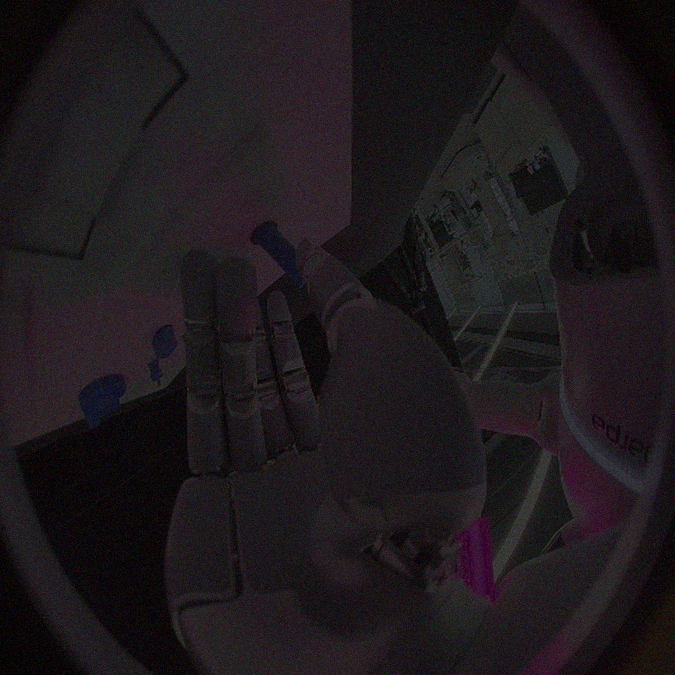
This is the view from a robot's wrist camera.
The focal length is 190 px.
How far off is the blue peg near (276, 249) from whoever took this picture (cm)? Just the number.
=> 12
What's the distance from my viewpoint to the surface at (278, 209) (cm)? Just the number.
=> 12
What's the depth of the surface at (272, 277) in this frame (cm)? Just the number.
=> 22
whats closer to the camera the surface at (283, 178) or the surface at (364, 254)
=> surface at (283, 178)
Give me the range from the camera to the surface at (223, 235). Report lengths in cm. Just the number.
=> 11
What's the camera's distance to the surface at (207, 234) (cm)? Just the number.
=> 9
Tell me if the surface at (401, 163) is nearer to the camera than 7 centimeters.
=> No
